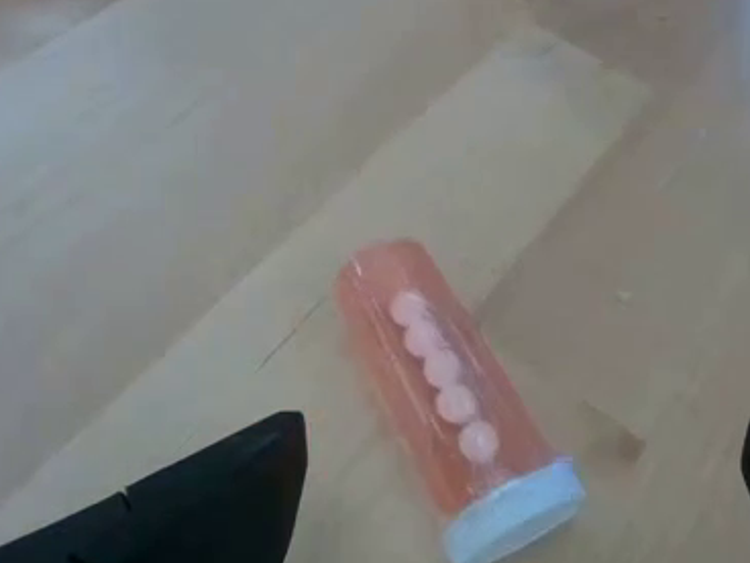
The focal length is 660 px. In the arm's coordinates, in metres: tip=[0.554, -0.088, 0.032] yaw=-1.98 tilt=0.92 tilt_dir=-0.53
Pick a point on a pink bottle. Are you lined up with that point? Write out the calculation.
Pink bottle: at (506, 488)
Where the gripper would land, going straight down: (507, 483)
Error right in the picture ≈ 0.000 m
Error up in the picture ≈ -0.001 m
Picture right, in the arm's axes = (cos(yaw), sin(yaw)) = (cos(-1.98), sin(-1.98)) = (-0.398, -0.917)
Picture up, in the arm's axes = (-sin(yaw), cos(yaw)) = (0.917, -0.398)
Move = error right · picture right + error up · picture up = 0.000 · (-0.398, -0.917) + (-0.001) · (0.917, -0.398) = (-0.001, 0.000) m
Target = tip + move = (0.554, -0.088) + (-0.001, 0.000) = (0.553, -0.088) m
Distance to move = √((-0.001)² + 0.000²) = 0.001 m
Lined up (within 0.02 m)? 0.001 < 0.02, so yes
